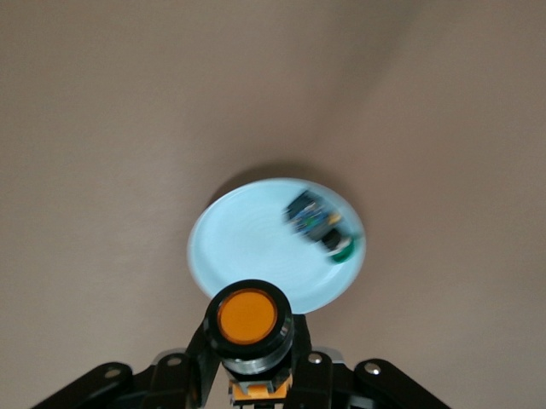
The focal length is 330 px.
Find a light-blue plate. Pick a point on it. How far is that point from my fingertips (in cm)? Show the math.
Where the fingertips would meet: pixel (254, 333), depth ≈ 16.4 cm
Light-blue plate: pixel (243, 239), depth ≈ 36.8 cm
Ahead = object depth - fingertip depth = 36.8 - 16.4 = 20.4 cm
Right of the fingertips ≈ -2.5 cm
Down from the fingertips ≈ -2.8 cm
Straight-line distance = √(ahead² + right² + down²) = √(20.4² + (-2.5)² + (-2.8)²) = 20.7 cm
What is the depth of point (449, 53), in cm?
28.4
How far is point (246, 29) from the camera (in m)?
0.268
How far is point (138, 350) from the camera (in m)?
0.454
